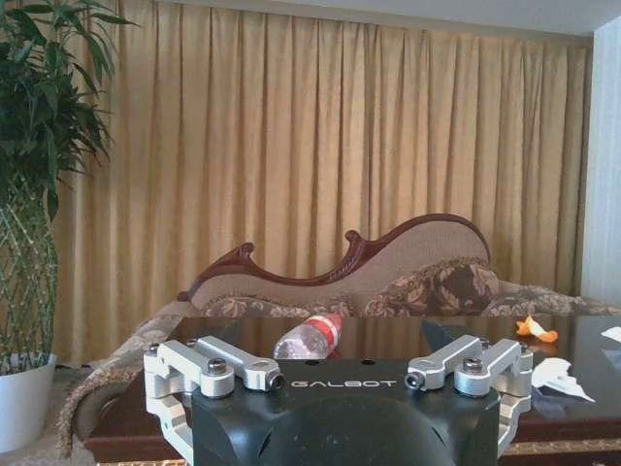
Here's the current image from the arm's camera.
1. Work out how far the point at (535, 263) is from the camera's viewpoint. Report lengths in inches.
112.7 inches, roughly.
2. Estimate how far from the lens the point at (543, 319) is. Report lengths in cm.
Roughly 87.6 centimeters from the viewpoint.
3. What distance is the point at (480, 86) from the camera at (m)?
2.730 meters or so.
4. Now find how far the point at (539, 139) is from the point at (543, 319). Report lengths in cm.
I'd say 245.2 centimeters.
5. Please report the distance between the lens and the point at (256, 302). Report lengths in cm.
Looks like 176.9 centimeters.
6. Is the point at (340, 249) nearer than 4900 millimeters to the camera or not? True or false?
True.
